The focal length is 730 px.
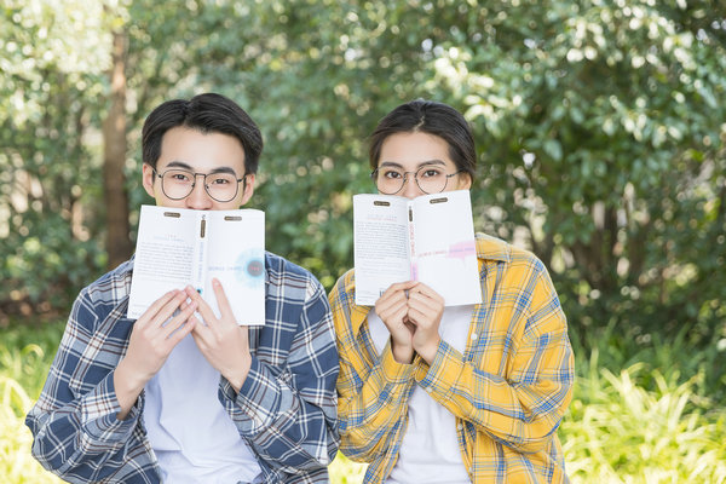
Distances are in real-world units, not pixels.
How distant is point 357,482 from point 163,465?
1.64 metres

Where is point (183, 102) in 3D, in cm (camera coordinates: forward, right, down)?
(212, -53, -41)

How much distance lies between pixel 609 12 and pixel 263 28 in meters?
3.65

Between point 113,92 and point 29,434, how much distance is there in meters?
4.38

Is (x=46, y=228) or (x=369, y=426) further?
(x=46, y=228)

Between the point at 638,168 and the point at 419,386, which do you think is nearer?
the point at 419,386

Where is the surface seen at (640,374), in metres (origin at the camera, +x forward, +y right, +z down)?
(4.90, 1.88, 0.90)

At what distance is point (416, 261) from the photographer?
2.00m

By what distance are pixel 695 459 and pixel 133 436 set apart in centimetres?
281

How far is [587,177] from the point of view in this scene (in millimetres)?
4488

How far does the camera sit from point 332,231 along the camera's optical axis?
17.0 ft

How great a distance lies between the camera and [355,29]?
477 centimetres

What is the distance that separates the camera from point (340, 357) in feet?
7.24

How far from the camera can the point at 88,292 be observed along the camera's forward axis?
2.06 meters

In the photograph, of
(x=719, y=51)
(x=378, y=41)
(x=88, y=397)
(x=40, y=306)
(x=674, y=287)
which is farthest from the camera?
(x=40, y=306)

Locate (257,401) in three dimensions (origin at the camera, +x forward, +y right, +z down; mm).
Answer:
(1878, -274, 412)

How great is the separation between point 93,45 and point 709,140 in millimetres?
4644

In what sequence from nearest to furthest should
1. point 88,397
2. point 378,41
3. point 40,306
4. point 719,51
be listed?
point 88,397, point 719,51, point 378,41, point 40,306

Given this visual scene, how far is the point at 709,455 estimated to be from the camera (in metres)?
3.52

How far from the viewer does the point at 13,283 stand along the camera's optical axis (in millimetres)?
7973

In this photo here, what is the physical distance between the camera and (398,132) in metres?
2.27

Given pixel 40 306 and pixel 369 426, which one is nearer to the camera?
pixel 369 426

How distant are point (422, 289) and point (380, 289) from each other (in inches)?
4.8
